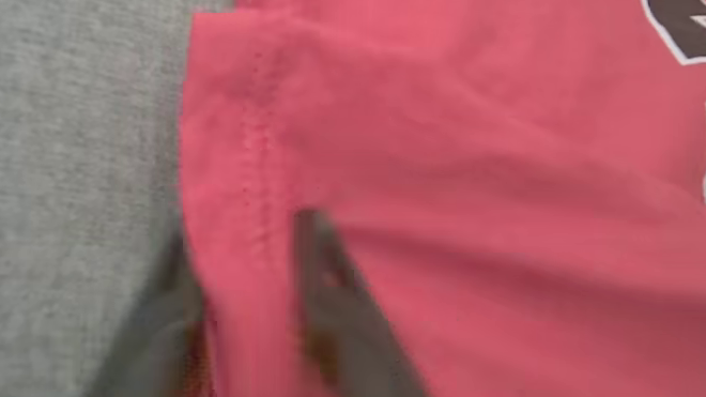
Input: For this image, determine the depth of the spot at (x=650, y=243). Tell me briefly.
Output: About 137 millimeters.
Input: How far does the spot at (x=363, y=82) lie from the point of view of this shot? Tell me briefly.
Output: That's 106 millimeters.
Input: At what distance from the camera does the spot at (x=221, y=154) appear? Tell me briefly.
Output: Its depth is about 94 millimeters.
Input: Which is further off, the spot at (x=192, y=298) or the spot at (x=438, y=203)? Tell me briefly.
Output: The spot at (x=438, y=203).
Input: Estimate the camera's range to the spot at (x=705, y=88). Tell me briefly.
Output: About 174 millimeters.
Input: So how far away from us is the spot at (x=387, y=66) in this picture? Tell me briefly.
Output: 108 millimeters from the camera.
